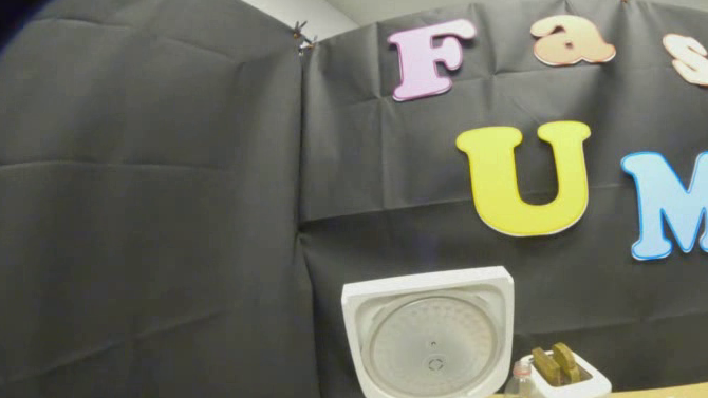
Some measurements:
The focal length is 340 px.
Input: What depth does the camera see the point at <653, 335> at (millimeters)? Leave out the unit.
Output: 547
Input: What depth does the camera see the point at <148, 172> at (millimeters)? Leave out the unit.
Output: 727
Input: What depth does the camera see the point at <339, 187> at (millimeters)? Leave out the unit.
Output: 1099
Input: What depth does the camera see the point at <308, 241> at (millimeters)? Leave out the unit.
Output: 1113
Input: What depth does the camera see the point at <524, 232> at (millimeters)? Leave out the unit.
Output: 790
